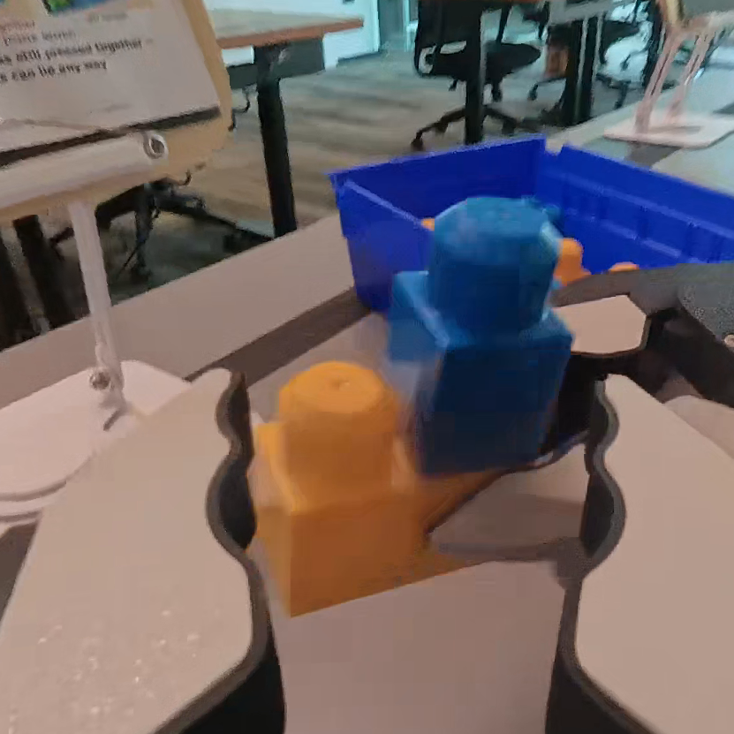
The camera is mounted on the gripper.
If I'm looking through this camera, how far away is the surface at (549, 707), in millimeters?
74 millimeters
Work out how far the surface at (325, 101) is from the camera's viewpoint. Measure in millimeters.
5154 millimeters
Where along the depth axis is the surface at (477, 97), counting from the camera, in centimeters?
343.9 centimeters
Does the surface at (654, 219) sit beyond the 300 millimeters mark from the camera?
Yes
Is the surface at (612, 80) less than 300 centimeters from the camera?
No
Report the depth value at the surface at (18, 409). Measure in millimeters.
483 millimeters
